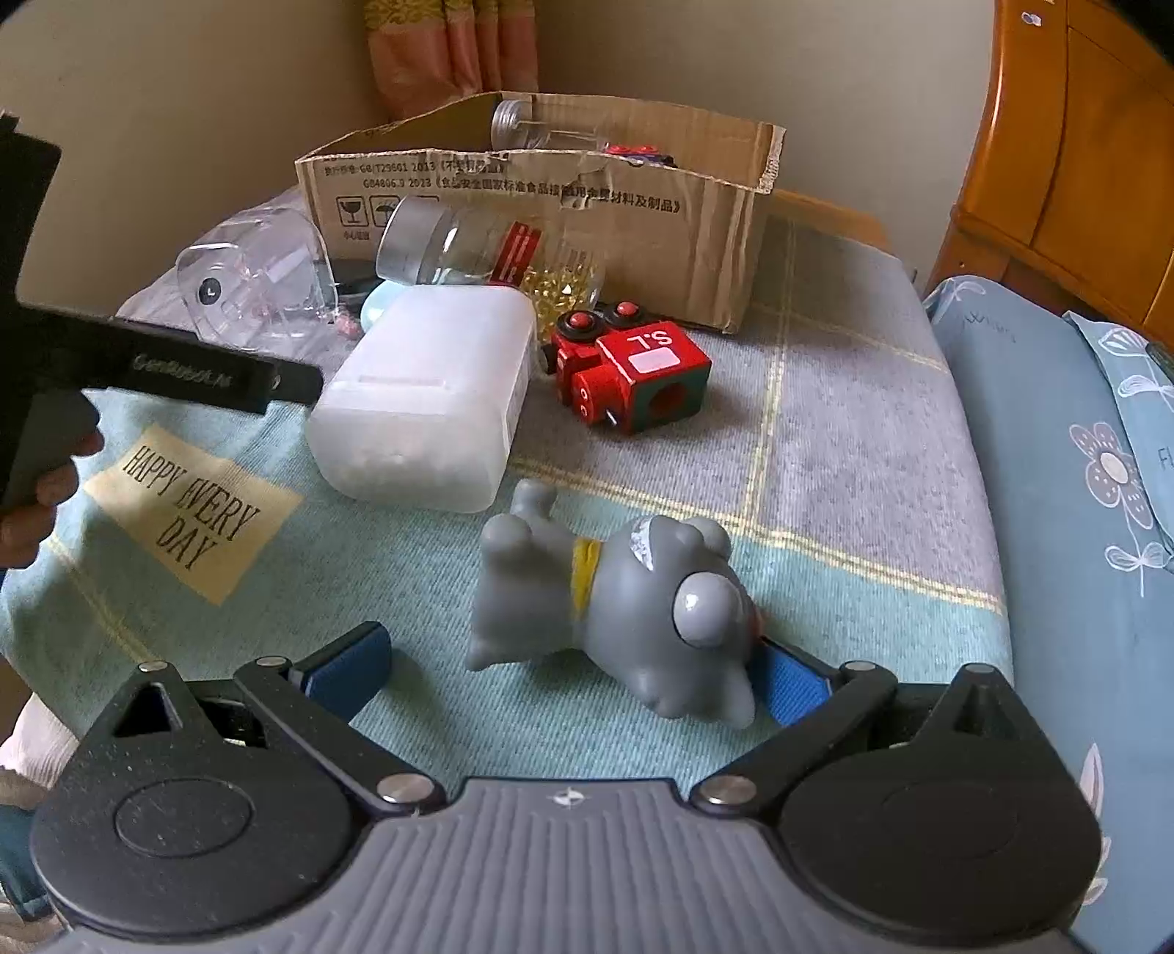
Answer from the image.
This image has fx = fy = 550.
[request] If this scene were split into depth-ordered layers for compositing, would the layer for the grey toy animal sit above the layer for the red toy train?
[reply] yes
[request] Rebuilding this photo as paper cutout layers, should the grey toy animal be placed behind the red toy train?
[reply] no
